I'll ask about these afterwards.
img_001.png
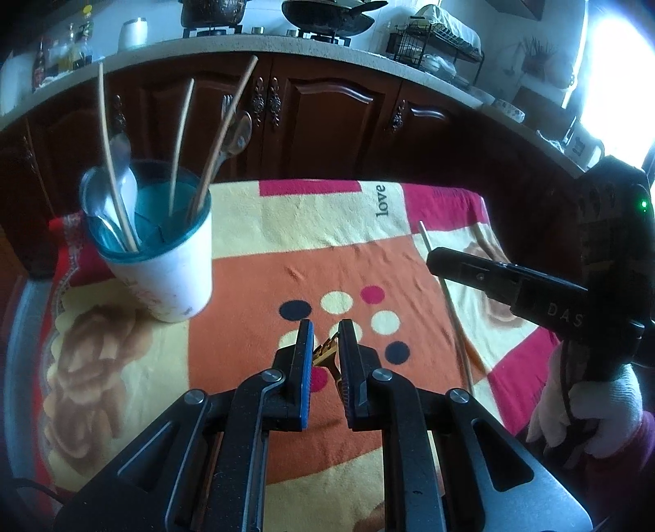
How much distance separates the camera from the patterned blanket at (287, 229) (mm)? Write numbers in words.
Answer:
Three hundred forty-six millimetres
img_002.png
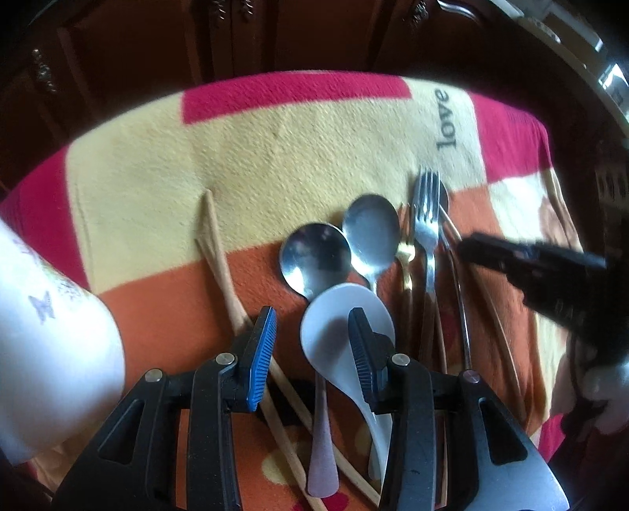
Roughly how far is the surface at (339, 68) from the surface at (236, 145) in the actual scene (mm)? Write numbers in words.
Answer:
Five hundred thirty-five millimetres
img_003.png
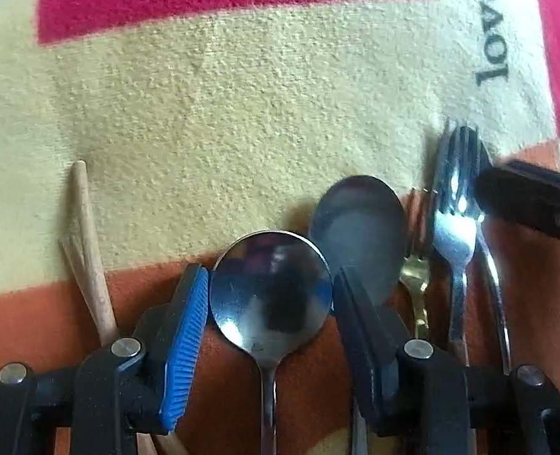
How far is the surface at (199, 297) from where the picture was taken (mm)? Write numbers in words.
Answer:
One hundred seven millimetres
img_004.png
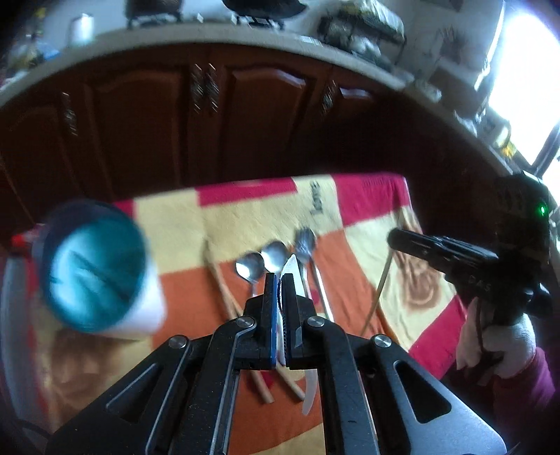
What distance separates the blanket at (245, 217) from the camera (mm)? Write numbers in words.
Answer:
Three hundred twenty millimetres
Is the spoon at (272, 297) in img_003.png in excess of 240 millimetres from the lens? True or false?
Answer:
False
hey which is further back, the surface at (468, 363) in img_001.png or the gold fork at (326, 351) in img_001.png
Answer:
The surface at (468, 363) in img_001.png
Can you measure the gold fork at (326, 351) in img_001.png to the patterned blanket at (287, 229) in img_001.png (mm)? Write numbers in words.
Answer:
Two hundred forty-nine millimetres
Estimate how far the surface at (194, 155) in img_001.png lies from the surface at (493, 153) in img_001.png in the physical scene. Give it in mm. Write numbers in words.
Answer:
One thousand five millimetres
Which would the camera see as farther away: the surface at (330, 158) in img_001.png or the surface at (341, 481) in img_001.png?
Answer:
The surface at (330, 158) in img_001.png
